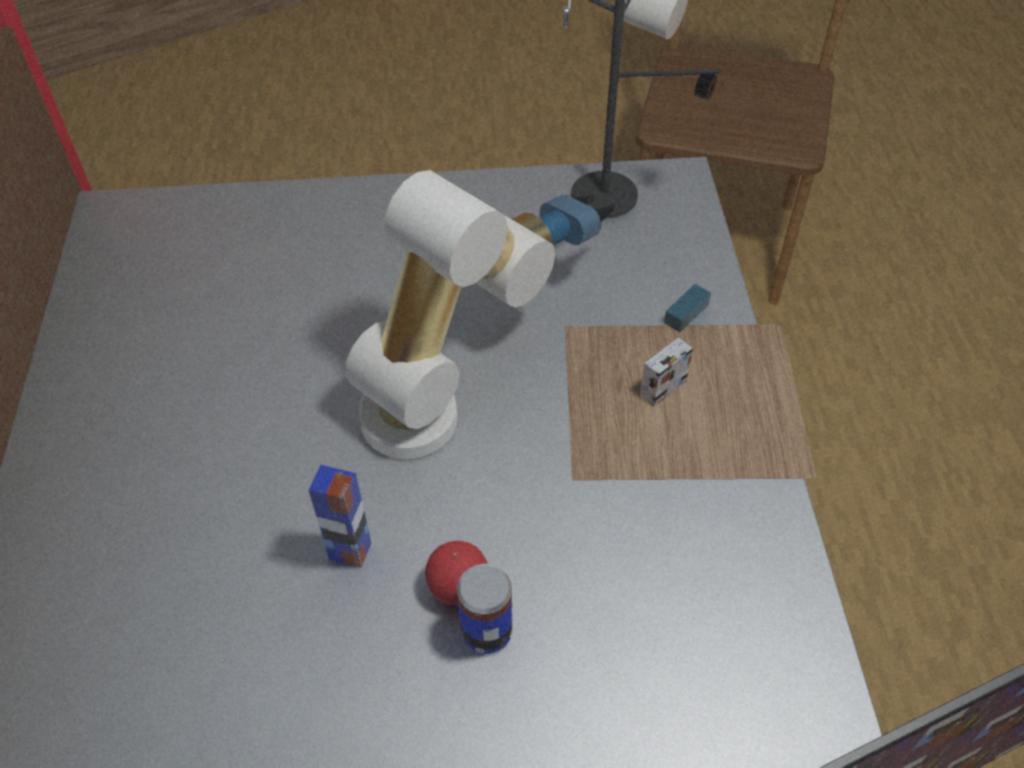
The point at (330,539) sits 1.3 m from the camera.
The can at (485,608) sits 1.2 m from the camera.
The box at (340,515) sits 1.3 m from the camera.
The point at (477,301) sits 1.7 m from the camera.
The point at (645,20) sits 1.7 m from the camera.
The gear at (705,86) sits 1.6 m from the camera.
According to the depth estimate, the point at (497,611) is 1.2 m from the camera.
